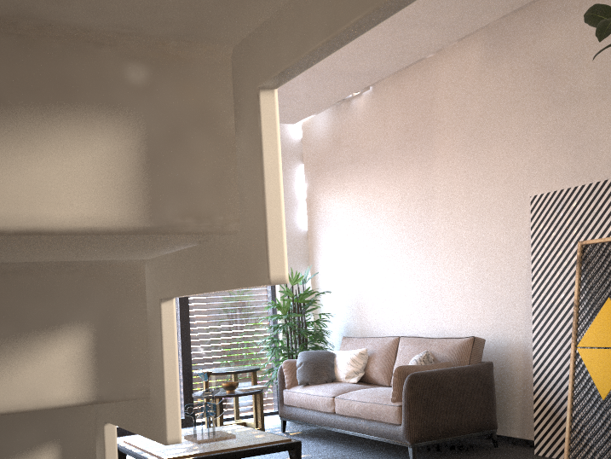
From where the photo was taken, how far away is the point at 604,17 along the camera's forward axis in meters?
4.25

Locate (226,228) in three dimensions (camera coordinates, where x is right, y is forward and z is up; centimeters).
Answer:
(-7, 68, 0)

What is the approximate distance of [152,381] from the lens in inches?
36.1

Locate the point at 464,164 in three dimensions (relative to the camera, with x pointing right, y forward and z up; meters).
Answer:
(1.43, 6.80, 0.59)

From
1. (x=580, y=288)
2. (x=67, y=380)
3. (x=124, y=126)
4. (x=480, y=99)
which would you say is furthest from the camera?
(x=480, y=99)

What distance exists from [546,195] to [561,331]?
1.07 meters

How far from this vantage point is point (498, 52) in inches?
253

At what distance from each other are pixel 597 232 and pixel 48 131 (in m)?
5.38

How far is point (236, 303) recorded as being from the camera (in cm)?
895

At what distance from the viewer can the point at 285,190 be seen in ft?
30.3

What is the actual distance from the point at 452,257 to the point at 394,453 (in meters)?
1.87

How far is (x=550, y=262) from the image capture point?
582 centimetres

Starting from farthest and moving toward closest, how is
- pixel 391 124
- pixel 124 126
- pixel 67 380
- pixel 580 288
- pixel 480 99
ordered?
1. pixel 391 124
2. pixel 480 99
3. pixel 580 288
4. pixel 67 380
5. pixel 124 126

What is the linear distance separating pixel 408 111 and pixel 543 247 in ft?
7.38

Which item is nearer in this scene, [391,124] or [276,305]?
[391,124]

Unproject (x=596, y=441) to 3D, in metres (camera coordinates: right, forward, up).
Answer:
(2.05, 5.29, -1.50)

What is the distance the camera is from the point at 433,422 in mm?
5774

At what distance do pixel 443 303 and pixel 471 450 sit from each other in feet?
4.75

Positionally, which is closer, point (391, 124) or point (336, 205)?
point (391, 124)

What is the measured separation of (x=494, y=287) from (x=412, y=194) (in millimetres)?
1431

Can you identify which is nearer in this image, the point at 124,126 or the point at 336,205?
the point at 124,126

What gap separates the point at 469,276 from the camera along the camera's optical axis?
22.1 ft

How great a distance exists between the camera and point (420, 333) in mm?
7358
